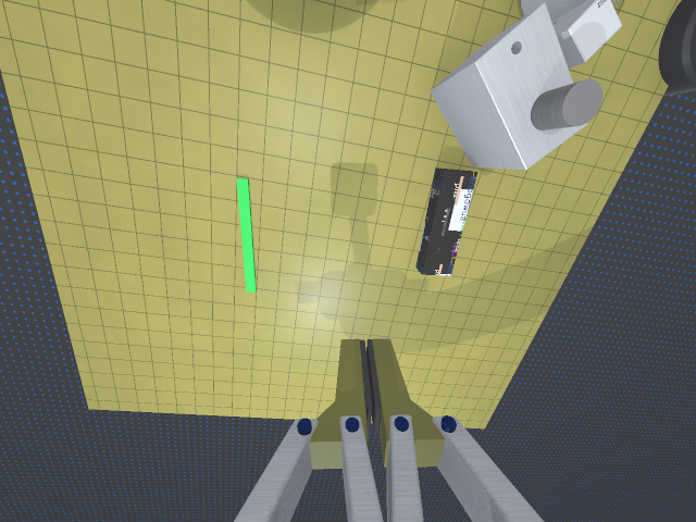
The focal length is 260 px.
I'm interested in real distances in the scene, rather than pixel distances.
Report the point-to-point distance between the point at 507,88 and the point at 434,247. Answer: around 141 mm
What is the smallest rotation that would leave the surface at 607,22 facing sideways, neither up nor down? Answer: around 90 deg
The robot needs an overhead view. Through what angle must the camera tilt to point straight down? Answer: around 22 deg
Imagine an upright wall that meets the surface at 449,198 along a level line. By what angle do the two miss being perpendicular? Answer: around 0 deg
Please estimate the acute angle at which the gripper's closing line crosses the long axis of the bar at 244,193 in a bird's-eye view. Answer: around 86 deg
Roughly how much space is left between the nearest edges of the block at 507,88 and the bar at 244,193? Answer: around 187 mm
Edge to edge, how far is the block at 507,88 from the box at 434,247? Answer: around 6 mm
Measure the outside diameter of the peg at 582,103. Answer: around 24 mm
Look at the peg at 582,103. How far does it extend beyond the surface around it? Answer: around 26 mm
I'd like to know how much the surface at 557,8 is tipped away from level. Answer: around 90 deg
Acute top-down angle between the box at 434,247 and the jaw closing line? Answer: around 85 deg
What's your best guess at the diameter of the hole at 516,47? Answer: around 7 mm
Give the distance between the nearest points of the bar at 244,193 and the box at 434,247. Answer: around 182 mm
